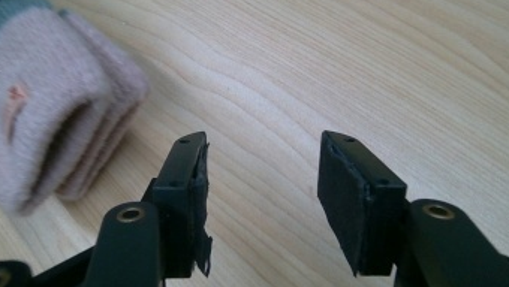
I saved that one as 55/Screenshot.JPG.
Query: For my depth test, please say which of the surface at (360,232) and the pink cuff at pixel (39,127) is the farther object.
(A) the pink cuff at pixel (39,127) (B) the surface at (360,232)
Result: A
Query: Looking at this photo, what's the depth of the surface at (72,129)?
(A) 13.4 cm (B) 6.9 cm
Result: A
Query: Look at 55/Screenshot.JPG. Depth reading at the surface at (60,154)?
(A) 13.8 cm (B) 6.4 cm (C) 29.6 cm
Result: A
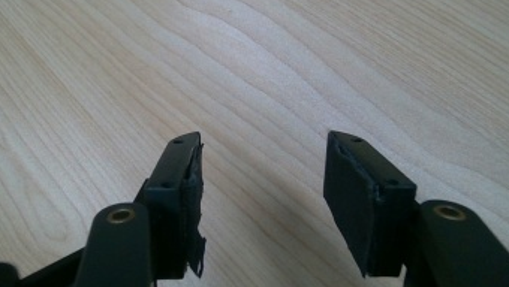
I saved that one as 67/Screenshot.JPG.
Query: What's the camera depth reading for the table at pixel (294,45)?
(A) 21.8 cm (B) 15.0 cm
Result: B
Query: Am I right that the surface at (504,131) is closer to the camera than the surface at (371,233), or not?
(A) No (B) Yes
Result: A
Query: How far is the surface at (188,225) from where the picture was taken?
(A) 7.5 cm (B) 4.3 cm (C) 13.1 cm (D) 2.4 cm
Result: A
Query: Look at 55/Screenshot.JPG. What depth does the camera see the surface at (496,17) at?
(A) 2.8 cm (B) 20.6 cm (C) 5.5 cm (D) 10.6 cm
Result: B
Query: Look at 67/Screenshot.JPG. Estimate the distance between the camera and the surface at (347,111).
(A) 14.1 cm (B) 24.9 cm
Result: A
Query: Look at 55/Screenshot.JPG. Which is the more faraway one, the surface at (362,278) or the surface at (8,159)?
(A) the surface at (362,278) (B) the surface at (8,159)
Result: A
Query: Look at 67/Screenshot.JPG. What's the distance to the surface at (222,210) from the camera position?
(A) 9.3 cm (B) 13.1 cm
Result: B
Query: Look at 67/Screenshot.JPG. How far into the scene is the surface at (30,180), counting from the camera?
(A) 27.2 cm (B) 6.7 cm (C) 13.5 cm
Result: C
